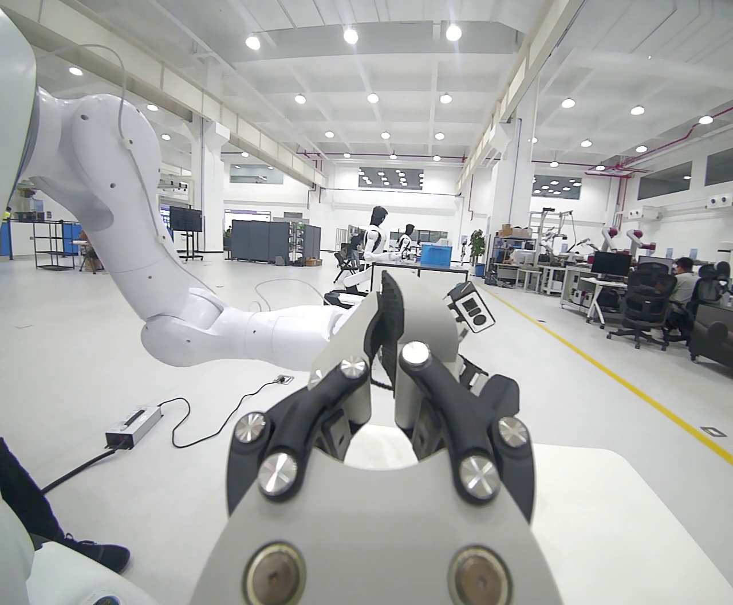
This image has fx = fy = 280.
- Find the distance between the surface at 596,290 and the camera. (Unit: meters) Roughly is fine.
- The depth is 4.13 meters.
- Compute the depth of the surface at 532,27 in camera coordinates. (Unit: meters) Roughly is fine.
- About 3.52 meters from the camera.
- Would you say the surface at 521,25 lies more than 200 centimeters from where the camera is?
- yes
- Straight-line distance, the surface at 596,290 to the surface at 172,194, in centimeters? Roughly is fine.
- Close to 881 centimeters.
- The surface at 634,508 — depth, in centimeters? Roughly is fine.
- Roughly 37 centimeters.
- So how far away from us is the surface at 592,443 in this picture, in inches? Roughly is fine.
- Its depth is about 61 inches.
